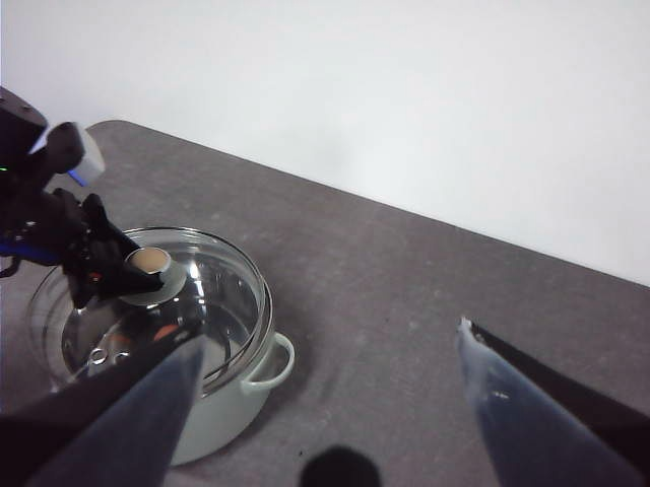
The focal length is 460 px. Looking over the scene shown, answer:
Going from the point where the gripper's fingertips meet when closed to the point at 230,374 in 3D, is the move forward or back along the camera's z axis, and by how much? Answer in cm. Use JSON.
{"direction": "forward", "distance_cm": 31.4}

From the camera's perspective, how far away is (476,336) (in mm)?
116

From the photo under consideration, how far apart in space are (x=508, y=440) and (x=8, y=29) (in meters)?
1.29

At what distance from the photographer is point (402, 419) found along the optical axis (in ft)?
1.90

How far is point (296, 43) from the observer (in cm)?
78.5

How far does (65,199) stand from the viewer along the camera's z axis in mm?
414

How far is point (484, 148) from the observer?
2.523 ft

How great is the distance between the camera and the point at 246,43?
0.82m

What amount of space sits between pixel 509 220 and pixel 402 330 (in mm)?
312

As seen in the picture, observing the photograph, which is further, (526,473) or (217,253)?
(217,253)

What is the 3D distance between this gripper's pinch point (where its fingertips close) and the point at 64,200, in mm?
373

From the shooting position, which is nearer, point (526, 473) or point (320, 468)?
point (526, 473)

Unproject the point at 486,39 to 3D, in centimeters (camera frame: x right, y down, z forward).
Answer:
(22.2, -29.3, 66.4)

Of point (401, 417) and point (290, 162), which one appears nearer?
point (401, 417)

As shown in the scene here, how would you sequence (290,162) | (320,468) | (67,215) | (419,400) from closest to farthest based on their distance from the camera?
(67,215) < (320,468) < (419,400) < (290,162)

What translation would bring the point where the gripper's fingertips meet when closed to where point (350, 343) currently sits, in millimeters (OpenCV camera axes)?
(26, 121, 525)

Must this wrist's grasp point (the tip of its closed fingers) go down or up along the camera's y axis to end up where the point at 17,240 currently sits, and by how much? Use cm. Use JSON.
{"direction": "up", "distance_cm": 2.7}

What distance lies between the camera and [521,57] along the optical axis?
66.1 cm

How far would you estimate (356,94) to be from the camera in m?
0.80

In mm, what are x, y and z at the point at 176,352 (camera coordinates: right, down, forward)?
(-36, 25, 104)

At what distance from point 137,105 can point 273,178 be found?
0.35 metres

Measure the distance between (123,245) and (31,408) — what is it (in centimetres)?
43.4

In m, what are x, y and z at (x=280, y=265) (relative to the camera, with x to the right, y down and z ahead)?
(-0.087, 0.039, 0.760)

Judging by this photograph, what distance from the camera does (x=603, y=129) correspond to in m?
0.68

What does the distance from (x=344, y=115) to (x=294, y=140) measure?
0.427ft

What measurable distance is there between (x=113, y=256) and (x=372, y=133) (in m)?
0.52

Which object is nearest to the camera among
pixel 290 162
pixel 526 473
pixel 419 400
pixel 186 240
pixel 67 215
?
pixel 526 473
